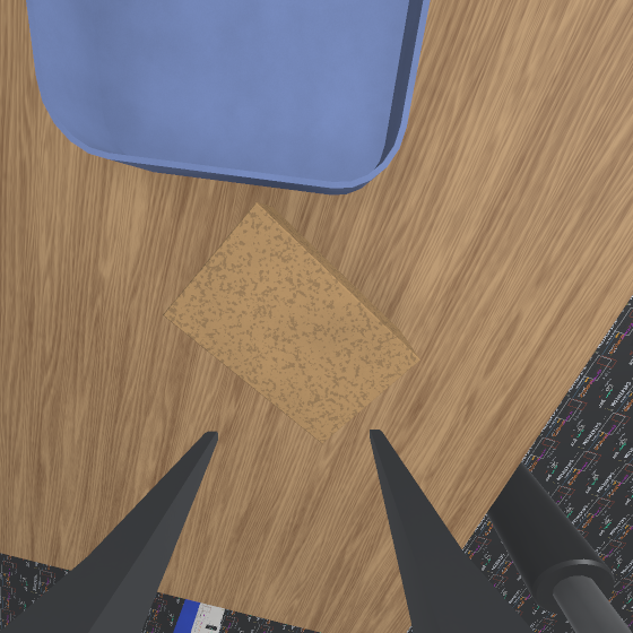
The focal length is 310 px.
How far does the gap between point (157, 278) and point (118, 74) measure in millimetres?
151

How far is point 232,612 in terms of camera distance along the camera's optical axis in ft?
4.438

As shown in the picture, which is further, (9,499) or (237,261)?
(9,499)

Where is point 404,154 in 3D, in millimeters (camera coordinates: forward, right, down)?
(236, 68, -125)

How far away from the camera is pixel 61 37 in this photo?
0.623ft

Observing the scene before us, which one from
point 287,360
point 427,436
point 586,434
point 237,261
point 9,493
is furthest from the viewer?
point 586,434

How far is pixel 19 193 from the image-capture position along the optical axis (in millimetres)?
252

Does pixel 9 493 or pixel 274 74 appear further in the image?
pixel 9 493

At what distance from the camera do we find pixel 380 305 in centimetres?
27.3

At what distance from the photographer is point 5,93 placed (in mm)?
231

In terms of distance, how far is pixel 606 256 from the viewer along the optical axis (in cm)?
25.5

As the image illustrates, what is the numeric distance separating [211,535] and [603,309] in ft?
1.539

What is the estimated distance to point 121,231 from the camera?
0.850 ft

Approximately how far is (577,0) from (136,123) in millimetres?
320

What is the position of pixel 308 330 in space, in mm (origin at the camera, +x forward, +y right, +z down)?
(215, -6, 10)

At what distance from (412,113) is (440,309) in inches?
6.16

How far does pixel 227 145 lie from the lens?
23.5 cm

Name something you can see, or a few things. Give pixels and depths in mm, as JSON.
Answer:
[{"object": "box", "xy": [292, 324], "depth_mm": 214}, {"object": "bin", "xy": [233, 85], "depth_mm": 223}]
